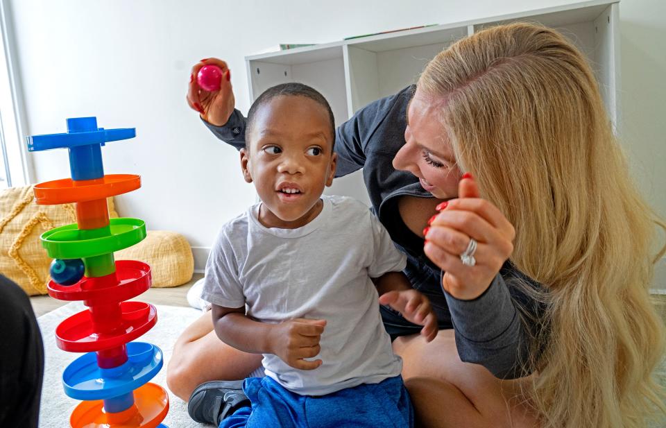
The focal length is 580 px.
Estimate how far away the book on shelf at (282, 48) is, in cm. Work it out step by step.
Opposite edges: (257, 53), (316, 44)
True span ≈ 21.1 cm
Apparent span = √((316 − 257)² + (53 − 44)²) = 60 px
Depth = focal length × true span / apparent span = 580 × 21.1 / 60 = 204.0 cm
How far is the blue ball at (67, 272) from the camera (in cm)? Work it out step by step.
Opposite edges: (49, 271), (84, 271)
True span ≈ 5.2 cm
Apparent span = 84 − 49 = 35 px
Depth = focal length × true span / apparent span = 580 × 5.2 / 35 = 86.2 cm
